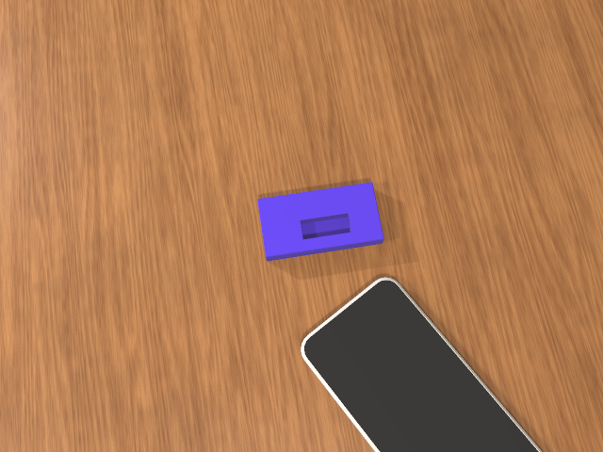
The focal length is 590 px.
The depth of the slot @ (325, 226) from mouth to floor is 0.3 inches.
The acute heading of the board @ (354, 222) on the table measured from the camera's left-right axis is 9°.
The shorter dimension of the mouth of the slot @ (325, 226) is 0.5 inches.
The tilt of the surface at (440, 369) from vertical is 90°.
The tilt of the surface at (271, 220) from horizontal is 0°.
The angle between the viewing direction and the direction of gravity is 17°.
